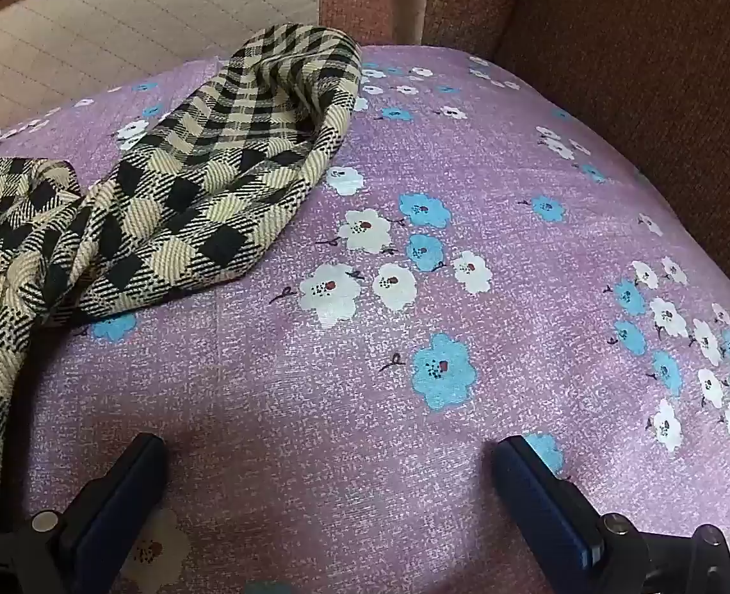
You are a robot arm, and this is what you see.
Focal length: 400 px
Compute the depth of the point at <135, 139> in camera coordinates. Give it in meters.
The camera is 0.190 meters from the point at <135, 139>.

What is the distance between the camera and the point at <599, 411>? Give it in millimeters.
I'd say 103 millimeters.

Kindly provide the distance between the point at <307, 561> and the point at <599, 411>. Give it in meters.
Straight line: 0.094 meters.

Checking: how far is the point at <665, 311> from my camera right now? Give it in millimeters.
It's about 137 millimeters away.

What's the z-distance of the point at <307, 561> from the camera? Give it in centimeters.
7.5 centimeters, roughly.

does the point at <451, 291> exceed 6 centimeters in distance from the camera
Yes.

